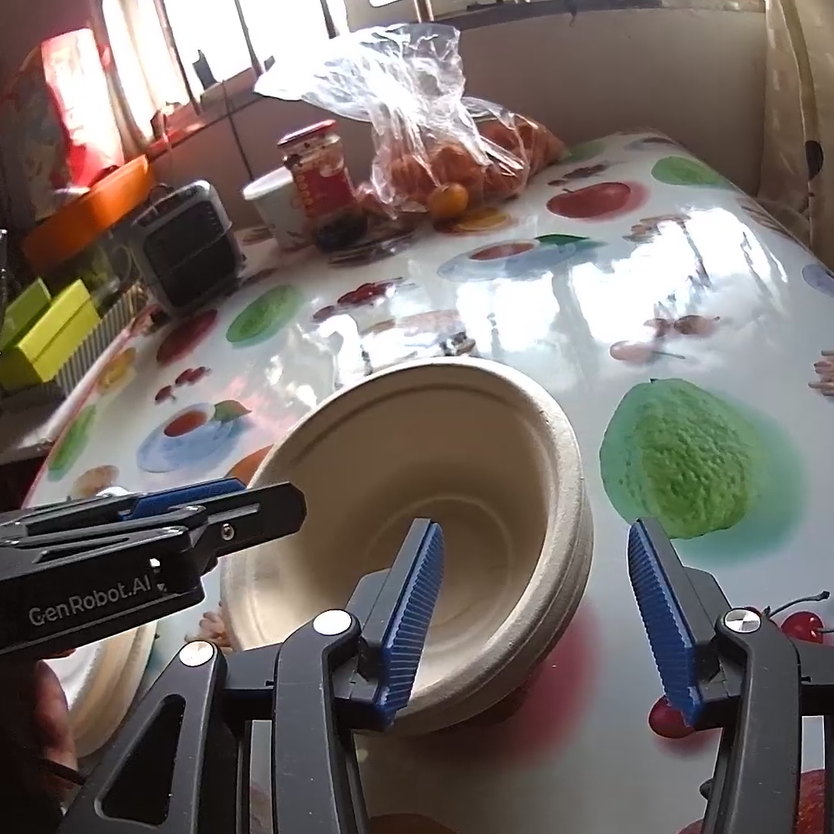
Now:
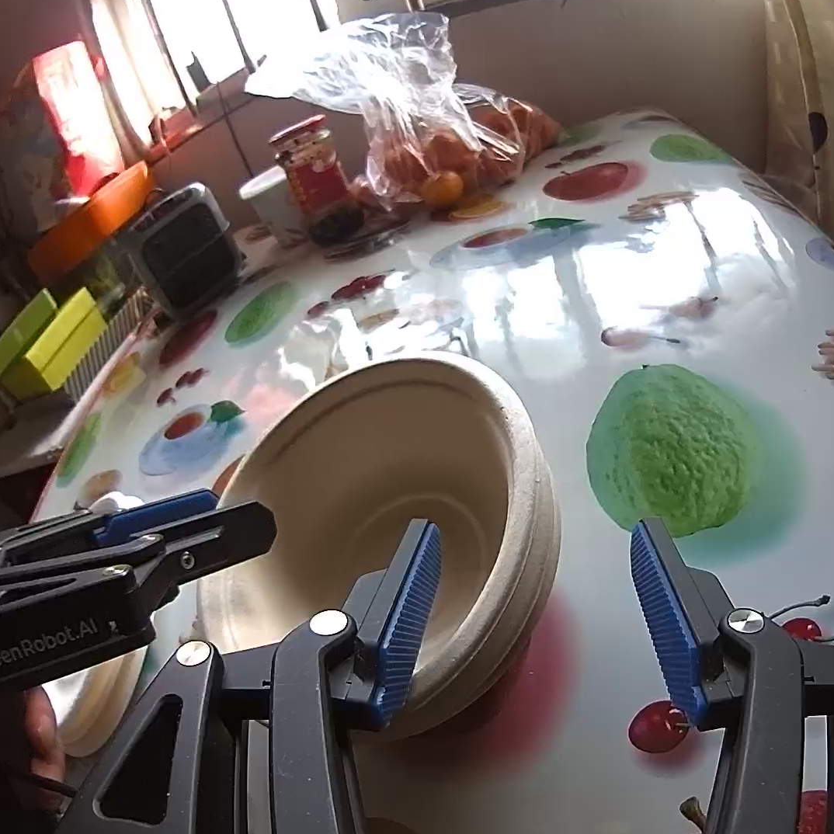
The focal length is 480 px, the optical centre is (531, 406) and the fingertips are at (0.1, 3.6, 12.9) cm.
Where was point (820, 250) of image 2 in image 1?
[816, 276]
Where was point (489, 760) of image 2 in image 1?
[514, 753]
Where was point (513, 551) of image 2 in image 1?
[561, 547]
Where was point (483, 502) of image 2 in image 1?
[512, 503]
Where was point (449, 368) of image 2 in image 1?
[484, 374]
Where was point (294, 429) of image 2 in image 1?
[324, 425]
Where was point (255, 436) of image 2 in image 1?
[270, 432]
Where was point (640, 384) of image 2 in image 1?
[649, 397]
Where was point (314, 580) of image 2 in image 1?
[333, 574]
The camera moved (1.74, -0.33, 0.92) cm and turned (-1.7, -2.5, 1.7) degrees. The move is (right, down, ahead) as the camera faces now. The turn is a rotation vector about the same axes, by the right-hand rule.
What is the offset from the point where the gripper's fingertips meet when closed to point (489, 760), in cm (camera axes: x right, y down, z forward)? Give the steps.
Match in image 1: (514, 753)
Lens distortion: too large to triangulate
Depth by eye ≈ 12.5 cm
Right of the camera ≈ -1.4 cm
Down from the camera ≈ 11.6 cm
From the fingertips = (right, down, depth) − fingertips = (-1.4, 11.6, 12.5) − (0.1, 3.6, 12.9) = (-1.5, 8.0, -0.4) cm
Between the fingers? no
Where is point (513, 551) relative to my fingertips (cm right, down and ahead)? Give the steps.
Match in image 1: (561, 547)
Lens distortion: small
Corrected for the turn = (561, 547) rotated by (1.7, 2.5, -1.7) degrees = (586, 531)
Parallax in x = 586 − 513 = 73 px
Pixels from centre = 586 − 531 = 55 px
Depth = (focal length × move right − pixels from centre × move ahead) ÷ parallax = (480 × 1.74 − 55 × 0.92) ÷ 73 = (835.2 − 50.6) ÷ 73 = 784.6 ÷ 73 = 10.7 cm
Right of the camera ≈ -0.4 cm
Down from the camera ≈ 3.4 cm
From the fingertips = (right, down, depth) − fingertips = (-0.4, 3.4, 10.7) − (0.1, 3.6, 12.9) = (-0.5, -0.2, -2.2) cm
Between the fingers? yes
